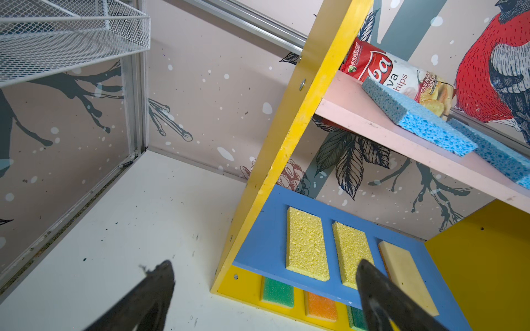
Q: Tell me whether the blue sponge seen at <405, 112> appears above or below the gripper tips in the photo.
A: above
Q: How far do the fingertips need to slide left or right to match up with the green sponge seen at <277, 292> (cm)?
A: right by 3
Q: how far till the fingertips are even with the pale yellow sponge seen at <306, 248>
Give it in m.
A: 0.18
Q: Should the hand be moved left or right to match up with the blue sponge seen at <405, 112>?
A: right
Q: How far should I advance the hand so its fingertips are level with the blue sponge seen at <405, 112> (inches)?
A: 4
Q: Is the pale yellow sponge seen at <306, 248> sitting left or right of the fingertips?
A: right
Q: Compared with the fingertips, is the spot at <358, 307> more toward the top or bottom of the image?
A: bottom
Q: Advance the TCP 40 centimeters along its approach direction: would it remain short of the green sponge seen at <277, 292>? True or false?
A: false
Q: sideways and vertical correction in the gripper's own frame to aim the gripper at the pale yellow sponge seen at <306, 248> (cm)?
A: right by 8 and down by 20
